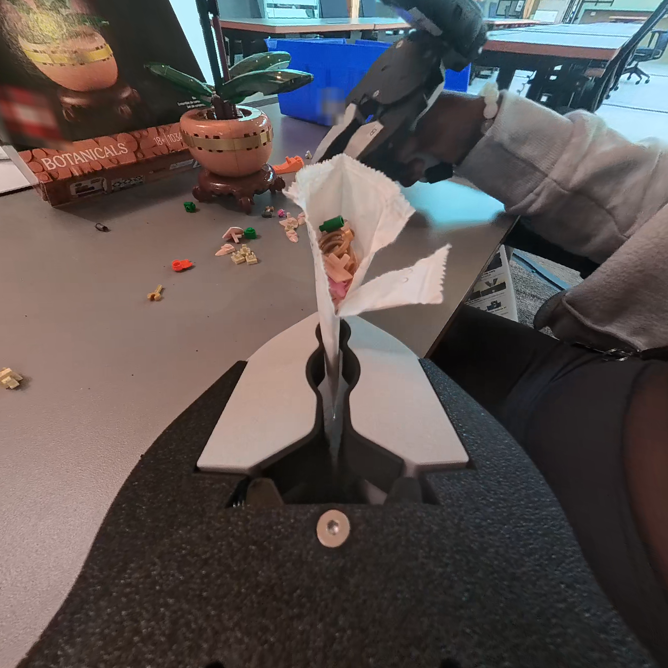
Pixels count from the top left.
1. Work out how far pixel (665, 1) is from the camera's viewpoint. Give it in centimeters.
Around 117.3 centimeters
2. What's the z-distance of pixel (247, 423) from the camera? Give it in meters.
Around 0.074 meters
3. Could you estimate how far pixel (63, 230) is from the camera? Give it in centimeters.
Around 25.4 centimeters
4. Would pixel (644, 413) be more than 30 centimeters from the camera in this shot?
No
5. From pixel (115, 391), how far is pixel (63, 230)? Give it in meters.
Around 0.207 meters
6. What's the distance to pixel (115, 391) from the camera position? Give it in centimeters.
Around 14.9 centimeters
